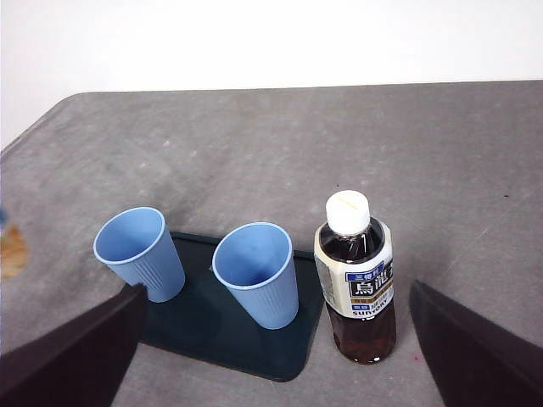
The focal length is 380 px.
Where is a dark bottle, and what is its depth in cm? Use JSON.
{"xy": [353, 243], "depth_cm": 28.0}
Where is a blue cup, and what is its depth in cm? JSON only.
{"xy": [132, 243], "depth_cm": 48.0}
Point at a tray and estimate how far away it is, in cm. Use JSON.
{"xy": [202, 324], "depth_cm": 45.8}
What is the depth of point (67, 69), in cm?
95.5
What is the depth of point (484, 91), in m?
0.66
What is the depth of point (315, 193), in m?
0.58
